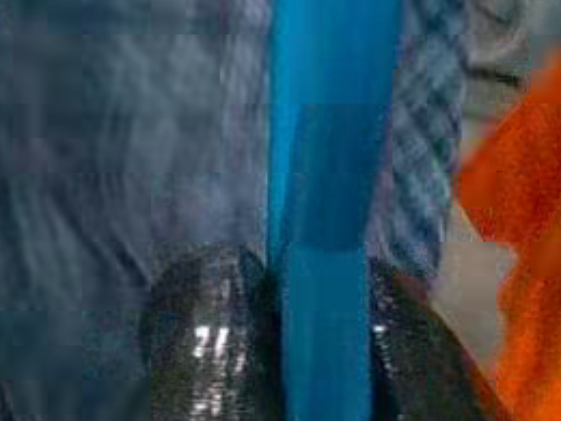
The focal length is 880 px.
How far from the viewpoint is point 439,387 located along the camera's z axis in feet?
0.226

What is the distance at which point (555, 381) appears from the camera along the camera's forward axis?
474 millimetres

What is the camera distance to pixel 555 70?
0.469m

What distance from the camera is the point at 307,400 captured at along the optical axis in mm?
66

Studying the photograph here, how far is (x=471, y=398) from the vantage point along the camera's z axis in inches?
2.71

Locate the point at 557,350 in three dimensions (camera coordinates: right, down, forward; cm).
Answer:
(14.7, 7.5, 47.2)

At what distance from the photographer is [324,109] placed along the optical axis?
6.7 cm

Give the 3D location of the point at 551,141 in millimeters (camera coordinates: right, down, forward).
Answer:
(143, -36, 477)

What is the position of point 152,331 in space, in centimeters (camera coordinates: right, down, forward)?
(-1.2, 1.1, 8.1)

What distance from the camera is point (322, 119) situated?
0.067m

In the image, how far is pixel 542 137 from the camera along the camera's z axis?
0.481 meters

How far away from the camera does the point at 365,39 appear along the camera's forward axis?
2.66 inches
